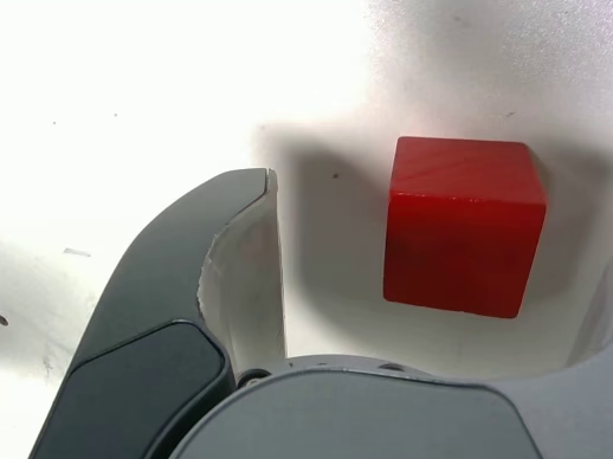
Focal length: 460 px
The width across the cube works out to 40 millimetres.
